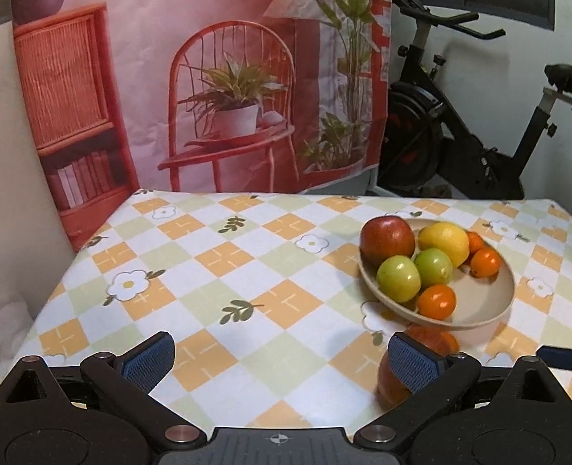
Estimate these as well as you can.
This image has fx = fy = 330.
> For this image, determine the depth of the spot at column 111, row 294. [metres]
about 0.357 m
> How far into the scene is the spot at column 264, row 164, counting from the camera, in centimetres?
about 103.2 cm
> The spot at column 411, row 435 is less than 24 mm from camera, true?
nope
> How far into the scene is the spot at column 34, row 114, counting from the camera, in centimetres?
about 53.0 cm
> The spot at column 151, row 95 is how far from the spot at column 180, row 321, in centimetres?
about 61.0 cm
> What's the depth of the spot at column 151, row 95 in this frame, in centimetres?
about 70.8 cm
